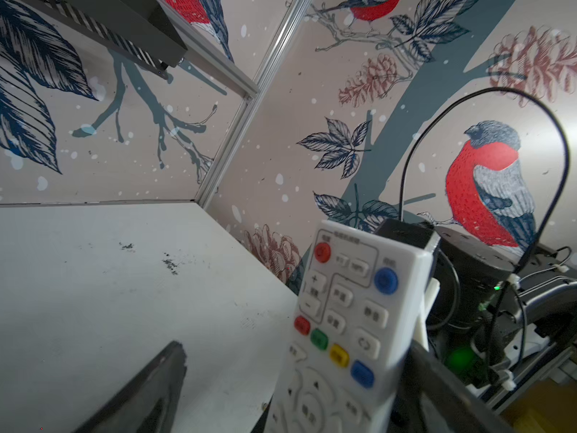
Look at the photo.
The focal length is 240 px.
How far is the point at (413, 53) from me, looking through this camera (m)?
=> 0.627 m
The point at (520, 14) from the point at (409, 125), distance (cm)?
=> 30.4 cm
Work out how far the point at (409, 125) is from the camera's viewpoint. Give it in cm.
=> 64.5 cm
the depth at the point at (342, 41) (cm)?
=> 69.8 cm
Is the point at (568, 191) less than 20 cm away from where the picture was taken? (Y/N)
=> N
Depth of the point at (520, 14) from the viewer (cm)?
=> 53.8 cm
